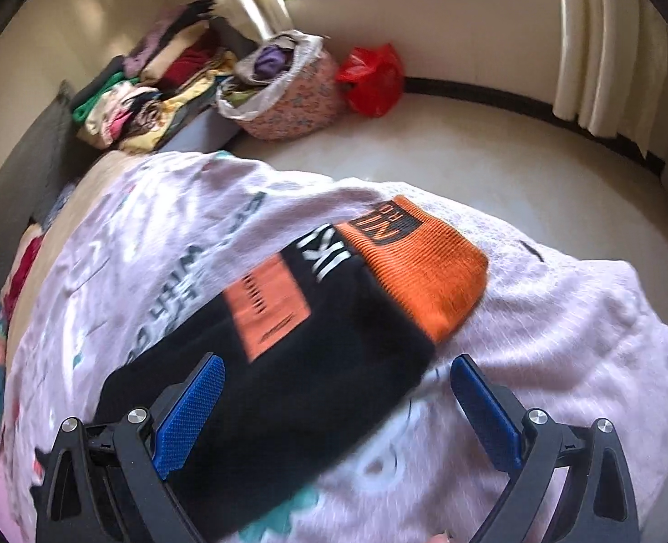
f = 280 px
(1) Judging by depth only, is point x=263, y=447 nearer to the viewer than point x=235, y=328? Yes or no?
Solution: Yes.
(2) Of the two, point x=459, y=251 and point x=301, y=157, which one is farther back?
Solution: Point x=301, y=157.
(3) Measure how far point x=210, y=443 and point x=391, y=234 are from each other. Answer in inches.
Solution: Approx. 5.2 inches.
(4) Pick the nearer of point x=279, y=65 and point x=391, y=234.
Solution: Point x=391, y=234.
